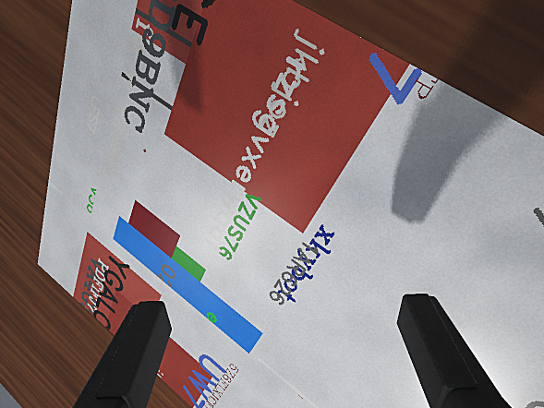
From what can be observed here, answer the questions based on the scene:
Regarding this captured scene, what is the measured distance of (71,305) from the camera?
0.733 feet

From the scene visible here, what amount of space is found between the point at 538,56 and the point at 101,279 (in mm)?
224

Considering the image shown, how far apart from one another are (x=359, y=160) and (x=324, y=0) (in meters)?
0.052

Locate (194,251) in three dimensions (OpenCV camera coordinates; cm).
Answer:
(-3.7, 2.3, 15.9)

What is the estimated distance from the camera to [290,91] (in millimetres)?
117

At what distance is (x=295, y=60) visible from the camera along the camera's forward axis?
0.371 feet

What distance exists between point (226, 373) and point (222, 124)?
128 mm

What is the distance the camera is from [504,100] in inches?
3.56

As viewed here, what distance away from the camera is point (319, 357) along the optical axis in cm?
14.3

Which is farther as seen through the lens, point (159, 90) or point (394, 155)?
point (159, 90)

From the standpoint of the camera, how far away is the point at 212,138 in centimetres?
13.7

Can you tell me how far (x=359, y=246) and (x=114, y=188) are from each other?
127mm

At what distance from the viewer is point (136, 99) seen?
0.488 ft

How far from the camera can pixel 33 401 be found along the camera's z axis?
299mm

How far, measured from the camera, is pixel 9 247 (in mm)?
239

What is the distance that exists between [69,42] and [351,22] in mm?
134

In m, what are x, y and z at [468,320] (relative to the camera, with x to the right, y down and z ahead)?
(0.068, 0.040, 0.110)

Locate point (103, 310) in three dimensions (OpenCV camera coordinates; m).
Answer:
(-0.106, 0.067, 0.208)

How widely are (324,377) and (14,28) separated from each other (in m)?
0.230
